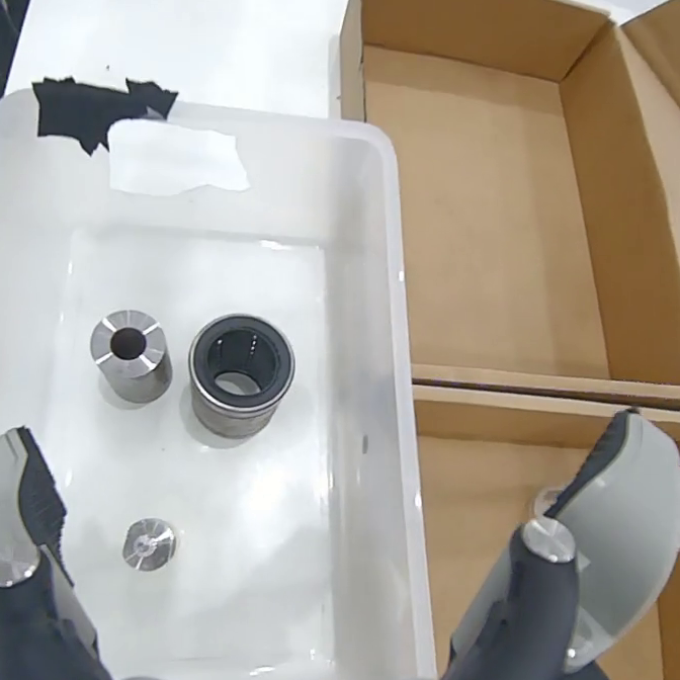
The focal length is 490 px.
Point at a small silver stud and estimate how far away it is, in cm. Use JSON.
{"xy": [149, 542], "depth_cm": 23.8}
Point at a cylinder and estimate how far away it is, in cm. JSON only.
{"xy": [133, 355], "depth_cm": 26.3}
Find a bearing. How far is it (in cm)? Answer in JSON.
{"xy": [238, 375], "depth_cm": 30.3}
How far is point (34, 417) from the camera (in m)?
0.277
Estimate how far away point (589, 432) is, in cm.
29.5
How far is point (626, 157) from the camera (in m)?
0.349
